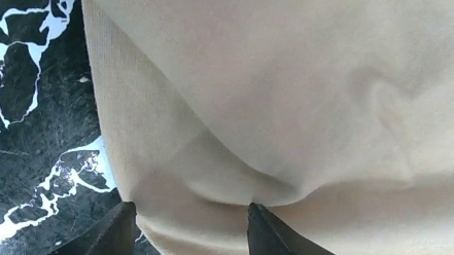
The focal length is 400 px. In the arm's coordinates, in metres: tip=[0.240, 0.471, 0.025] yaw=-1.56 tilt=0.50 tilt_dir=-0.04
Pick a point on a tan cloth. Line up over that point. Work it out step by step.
Tan cloth: at (311, 64)
Where the gripper would land: (188, 204)
Error right in the image ≈ 0.042 m
Error up in the image ≈ 0.053 m
Image right, in the arm's axes = (cos(yaw), sin(yaw)) = (cos(-1.56), sin(-1.56)) = (0.011, -1.000)
Image up, in the arm's axes = (-sin(yaw), cos(yaw)) = (1.000, 0.011)
Move = error right · image right + error up · image up = 0.042 · (0.011, -1.000) + 0.053 · (1.000, 0.011) = (0.053, -0.041) m
Target = tip + move = (0.240, 0.471) + (0.053, -0.041) = (0.293, 0.430) m
Length of the move = √(0.053² + (-0.041)²) = 0.067 m
Lined up already (within 0.02 m)? 0.067 ≥ 0.02, so no
